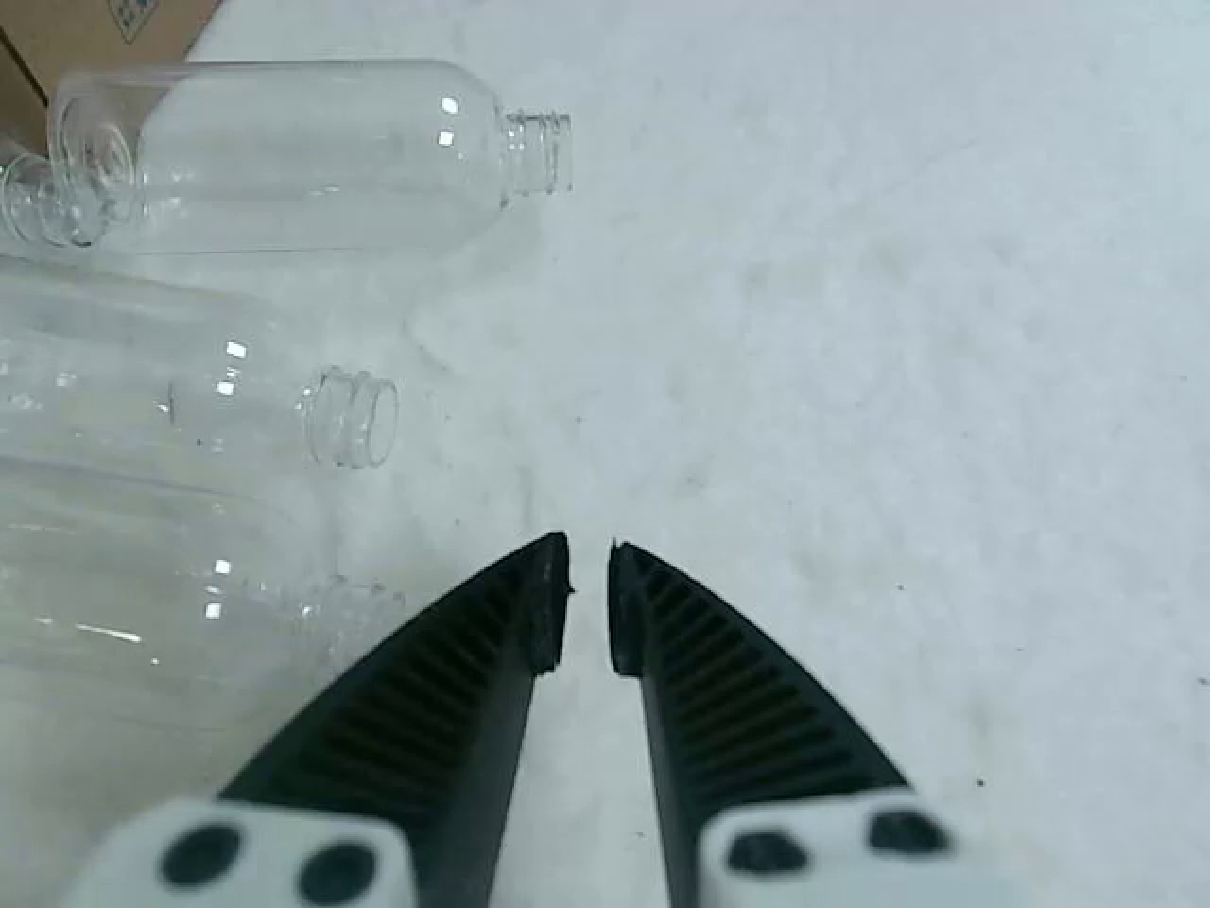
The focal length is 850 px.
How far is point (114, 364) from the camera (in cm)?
19.5
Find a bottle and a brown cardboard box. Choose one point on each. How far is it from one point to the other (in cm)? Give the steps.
Bottle: pixel (326, 152), depth ≈ 22.3 cm
Brown cardboard box: pixel (48, 36), depth ≈ 20.4 cm
Offset across the image ≈ 6.6 cm
Depth offset = 22.3 - 20.4 = 1.9 cm
Straight-line distance = √(offset across the image² + depth offset²) = √(6.6² + 1.9²) = 6.9 cm
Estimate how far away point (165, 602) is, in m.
0.171
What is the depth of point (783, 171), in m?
0.235
